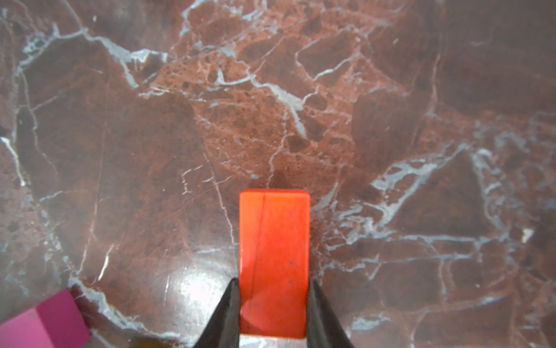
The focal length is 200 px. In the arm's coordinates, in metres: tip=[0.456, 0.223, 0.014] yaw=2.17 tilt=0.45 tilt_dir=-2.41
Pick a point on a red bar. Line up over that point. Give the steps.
Red bar: pixel (274, 241)
Spot straight below the gripper: (272, 286)
Error right in the image ~ 0.001 m
Error up in the image ~ 0.025 m
Image right, in the arm's axes = (cos(yaw), sin(yaw)) = (cos(2.17), sin(2.17)) = (-0.564, 0.826)
Image up, in the arm's axes = (-sin(yaw), cos(yaw)) = (-0.826, -0.564)
Move = error right * image right + error up * image up = 0.001 * (-0.564, 0.826) + 0.025 * (-0.826, -0.564) = (-0.021, -0.013) m
Goal = tip + move = (0.456, 0.223) + (-0.021, -0.013) = (0.435, 0.210) m
Distance to move = sqrt((-0.021)**2 + (-0.013)**2) = 0.025 m
Lined up before moving (within 0.02 m)? 0.025 >= 0.02, so no
